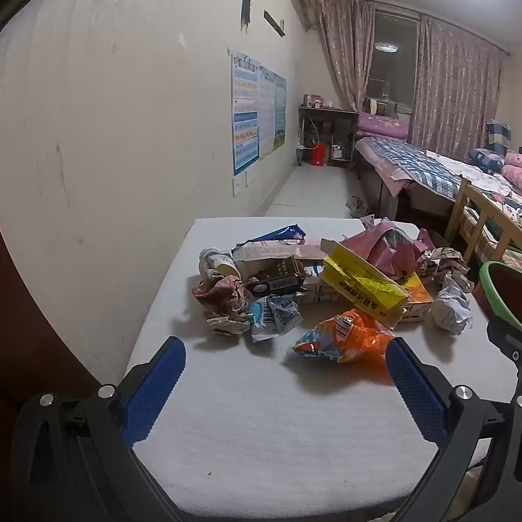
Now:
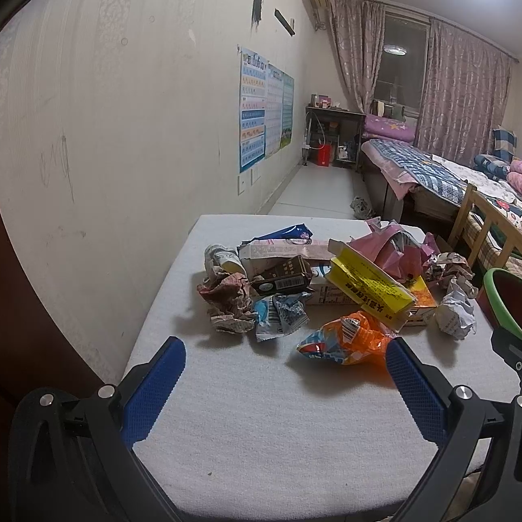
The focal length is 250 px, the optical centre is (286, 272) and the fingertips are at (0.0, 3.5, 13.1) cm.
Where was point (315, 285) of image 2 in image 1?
[309, 284]
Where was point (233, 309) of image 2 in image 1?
[229, 310]
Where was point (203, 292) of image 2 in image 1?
[199, 295]
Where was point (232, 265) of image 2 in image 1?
[226, 267]
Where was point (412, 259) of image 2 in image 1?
[405, 256]
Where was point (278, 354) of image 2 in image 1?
[274, 353]
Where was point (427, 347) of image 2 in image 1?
[423, 343]
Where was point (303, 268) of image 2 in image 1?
[296, 268]
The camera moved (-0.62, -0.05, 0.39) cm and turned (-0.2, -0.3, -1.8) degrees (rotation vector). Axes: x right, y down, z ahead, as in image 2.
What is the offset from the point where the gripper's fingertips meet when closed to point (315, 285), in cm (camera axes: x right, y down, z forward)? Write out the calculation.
Same point in image 1: (309, 284)
Lens distortion: small
With the camera's turn undone = (309, 284) rotated by (0.2, 0.3, 1.8) degrees = (310, 284)
Disparity in x = 310 - 315 = -5 px, too small to triangulate
Estimated depth ≈ 32.4 cm
Right of the camera = (x - centre x) * depth / focal length = (315 - 286) * 32.4 / 250 = 3.8 cm
Down from the camera = (y - centre y) * depth / focal length = (285 - 272) * 32.4 / 250 = 1.7 cm
From the fingertips = (right, down, depth) - fingertips = (3.8, 1.7, 32.4) - (0.0, 3.5, 13.1) = (3.8, -1.8, 19.3) cm
If I closed now, would that point be between the fingertips? no
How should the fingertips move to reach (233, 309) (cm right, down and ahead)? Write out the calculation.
Same point in image 1: (229, 310)
Lens distortion: small
With the camera's turn undone = (229, 310) rotated by (0.2, 0.3, 1.8) degrees = (229, 307)
Disparity in x = 229 - 233 = -4 px, too small to triangulate
Estimated depth ≈ 28.3 cm
Right of the camera ≈ -6.1 cm
Down from the camera ≈ 4.3 cm
From the fingertips = (right, down, depth) - fingertips = (-6.1, 4.3, 28.3) - (0.0, 3.5, 13.1) = (-6.1, 0.8, 15.2) cm
If I closed now, would that point be between the fingertips? no
